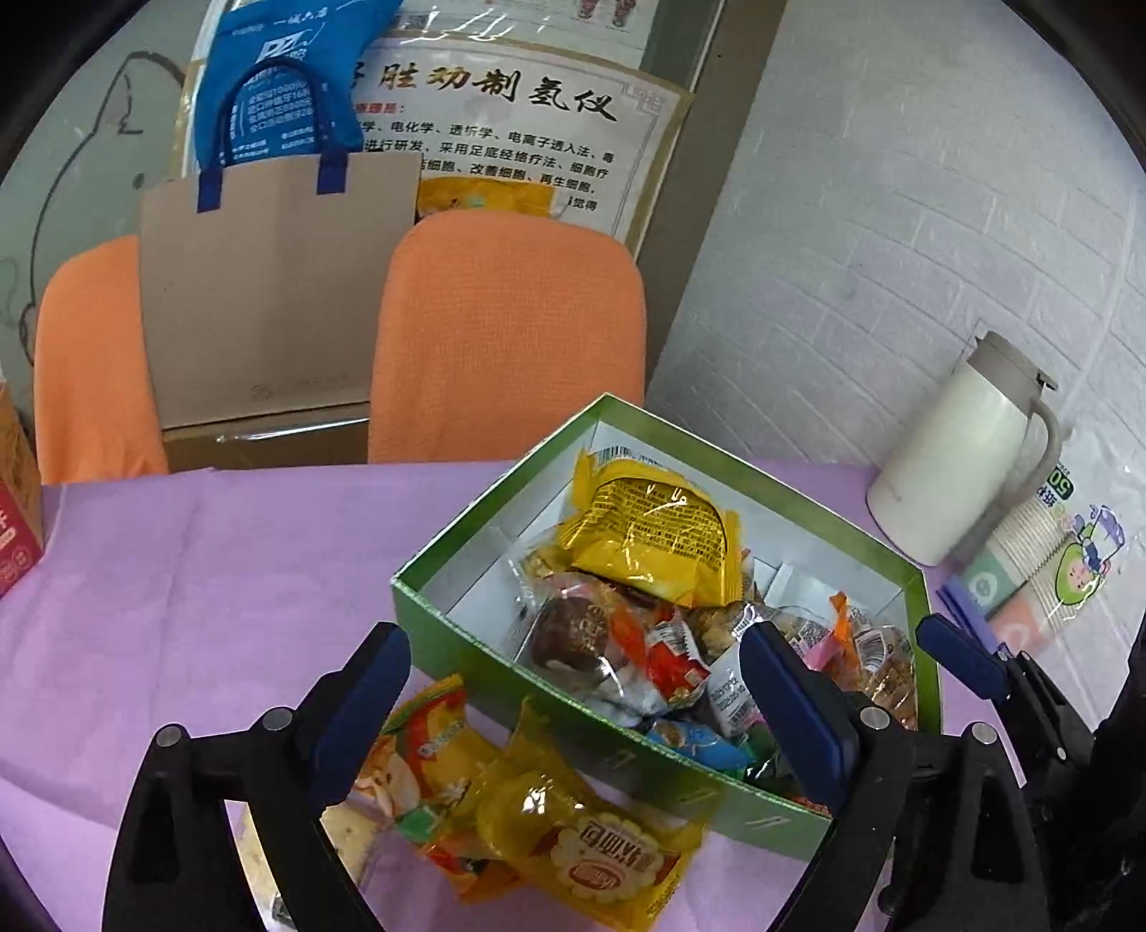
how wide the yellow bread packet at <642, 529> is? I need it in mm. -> 60
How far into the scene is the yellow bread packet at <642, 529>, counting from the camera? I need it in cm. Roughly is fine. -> 22
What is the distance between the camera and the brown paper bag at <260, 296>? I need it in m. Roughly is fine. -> 0.43
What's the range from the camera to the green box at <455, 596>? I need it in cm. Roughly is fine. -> 23
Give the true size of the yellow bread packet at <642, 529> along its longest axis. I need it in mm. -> 92
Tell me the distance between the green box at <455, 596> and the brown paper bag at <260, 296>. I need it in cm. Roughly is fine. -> 52
